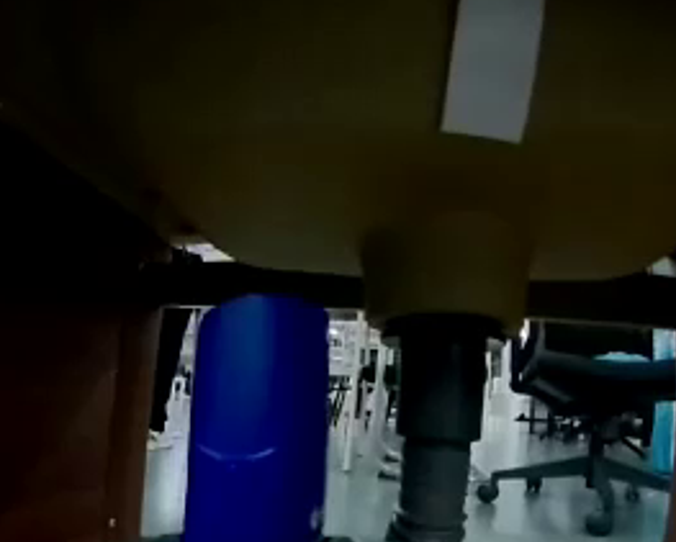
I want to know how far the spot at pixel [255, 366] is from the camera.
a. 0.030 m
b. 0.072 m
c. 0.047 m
b
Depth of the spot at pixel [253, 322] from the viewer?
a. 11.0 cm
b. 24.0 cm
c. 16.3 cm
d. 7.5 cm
d
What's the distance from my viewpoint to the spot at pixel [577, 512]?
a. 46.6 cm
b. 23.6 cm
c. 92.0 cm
c
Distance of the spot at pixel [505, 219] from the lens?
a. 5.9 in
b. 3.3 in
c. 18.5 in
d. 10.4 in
a
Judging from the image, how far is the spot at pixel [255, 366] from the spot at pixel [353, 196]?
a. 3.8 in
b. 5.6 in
a
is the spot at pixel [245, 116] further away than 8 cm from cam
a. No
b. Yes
b
